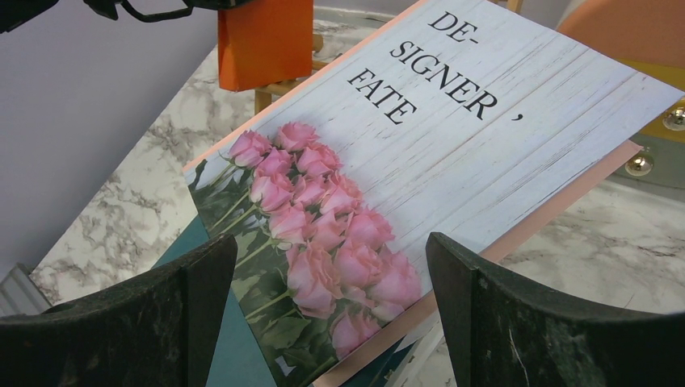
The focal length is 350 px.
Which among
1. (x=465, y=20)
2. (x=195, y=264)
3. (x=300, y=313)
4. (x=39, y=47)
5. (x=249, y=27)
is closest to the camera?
(x=195, y=264)

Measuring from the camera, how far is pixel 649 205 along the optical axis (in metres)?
0.38

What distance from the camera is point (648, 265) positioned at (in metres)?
0.36

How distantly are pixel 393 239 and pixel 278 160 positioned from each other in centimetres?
8.4

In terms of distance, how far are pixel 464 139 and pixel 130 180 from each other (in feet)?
2.24

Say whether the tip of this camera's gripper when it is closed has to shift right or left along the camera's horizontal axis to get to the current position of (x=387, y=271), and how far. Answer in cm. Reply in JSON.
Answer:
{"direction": "right", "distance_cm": 2.5}

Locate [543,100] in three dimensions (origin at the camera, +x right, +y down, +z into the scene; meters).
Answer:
(0.096, -0.046, 0.168)

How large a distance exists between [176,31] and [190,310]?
0.80 meters

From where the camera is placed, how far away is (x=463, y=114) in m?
0.18

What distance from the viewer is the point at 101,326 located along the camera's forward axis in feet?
0.21

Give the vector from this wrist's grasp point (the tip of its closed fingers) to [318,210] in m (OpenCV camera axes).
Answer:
(-0.007, -0.011, 0.028)

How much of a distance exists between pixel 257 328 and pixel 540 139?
6.10 inches

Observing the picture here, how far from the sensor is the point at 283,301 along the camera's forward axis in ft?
0.52

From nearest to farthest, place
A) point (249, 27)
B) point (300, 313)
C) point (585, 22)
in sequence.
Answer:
point (300, 313) < point (585, 22) < point (249, 27)

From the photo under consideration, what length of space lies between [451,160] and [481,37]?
0.280ft

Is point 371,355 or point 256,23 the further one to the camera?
point 256,23

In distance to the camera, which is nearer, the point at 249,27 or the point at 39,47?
the point at 249,27

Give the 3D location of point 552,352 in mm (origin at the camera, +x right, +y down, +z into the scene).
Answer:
(37, 28, 62)

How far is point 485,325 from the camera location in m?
0.09

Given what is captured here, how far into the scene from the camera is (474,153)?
0.17m

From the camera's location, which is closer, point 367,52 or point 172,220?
point 367,52

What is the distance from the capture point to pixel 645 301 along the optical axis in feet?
1.13

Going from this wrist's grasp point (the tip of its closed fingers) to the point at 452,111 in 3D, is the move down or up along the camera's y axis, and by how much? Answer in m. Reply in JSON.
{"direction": "up", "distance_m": 0.062}

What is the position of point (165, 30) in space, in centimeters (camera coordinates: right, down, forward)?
(-37.1, -34.2, 71.5)

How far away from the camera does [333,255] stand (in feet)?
0.54

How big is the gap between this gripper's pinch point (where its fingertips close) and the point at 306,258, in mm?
24
